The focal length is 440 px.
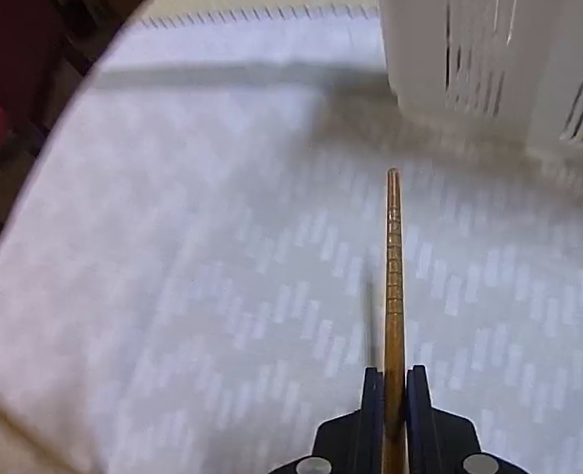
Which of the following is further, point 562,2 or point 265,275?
point 265,275

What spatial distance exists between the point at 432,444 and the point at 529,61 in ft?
0.419

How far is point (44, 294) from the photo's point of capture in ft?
0.720

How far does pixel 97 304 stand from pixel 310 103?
0.479ft

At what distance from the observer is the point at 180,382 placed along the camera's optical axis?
17.2cm

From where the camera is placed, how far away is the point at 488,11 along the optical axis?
0.118 metres

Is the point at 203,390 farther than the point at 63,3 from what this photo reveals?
No

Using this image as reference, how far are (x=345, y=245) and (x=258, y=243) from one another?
0.125ft

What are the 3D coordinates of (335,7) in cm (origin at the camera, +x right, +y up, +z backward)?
(2.1, 14.6, -24.8)

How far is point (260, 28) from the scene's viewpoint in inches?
10.14

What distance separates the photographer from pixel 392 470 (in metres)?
0.105

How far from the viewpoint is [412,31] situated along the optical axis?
14.6 cm

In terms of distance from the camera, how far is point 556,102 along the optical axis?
5.35 inches

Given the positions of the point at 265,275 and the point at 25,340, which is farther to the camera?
the point at 25,340

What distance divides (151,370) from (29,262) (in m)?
0.125

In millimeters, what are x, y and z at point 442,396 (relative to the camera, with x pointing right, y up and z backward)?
(52, -56, -139)

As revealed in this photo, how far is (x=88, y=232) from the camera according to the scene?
22.5 centimetres

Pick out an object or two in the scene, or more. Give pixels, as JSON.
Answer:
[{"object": "darker chopstick", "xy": [393, 265]}]
